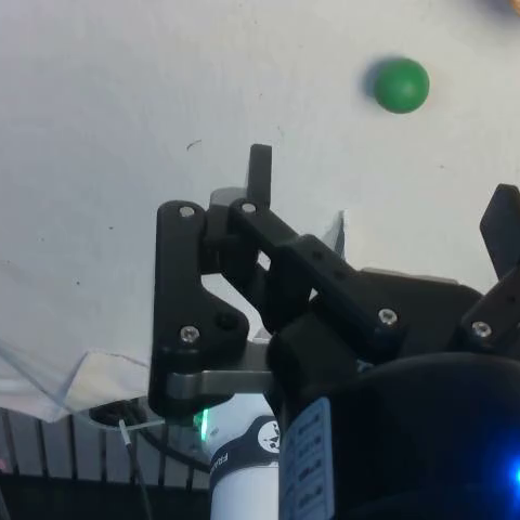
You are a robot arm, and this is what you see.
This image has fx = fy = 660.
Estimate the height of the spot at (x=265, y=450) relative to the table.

14.0cm

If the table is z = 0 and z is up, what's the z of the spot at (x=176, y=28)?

0.0cm

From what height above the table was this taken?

51.4cm

